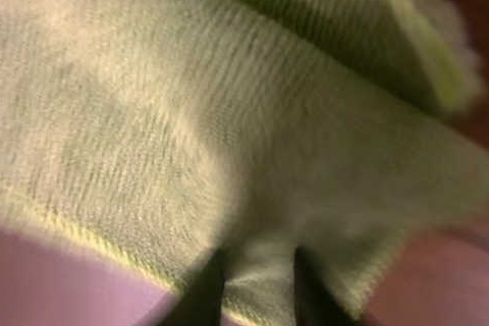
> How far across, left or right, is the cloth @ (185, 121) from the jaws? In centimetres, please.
Left by 1.9 cm.
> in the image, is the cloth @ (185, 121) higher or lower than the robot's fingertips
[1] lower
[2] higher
[2]
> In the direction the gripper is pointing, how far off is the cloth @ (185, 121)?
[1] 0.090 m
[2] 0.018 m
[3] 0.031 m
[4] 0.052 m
[2]
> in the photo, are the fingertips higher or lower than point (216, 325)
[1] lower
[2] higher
[2]
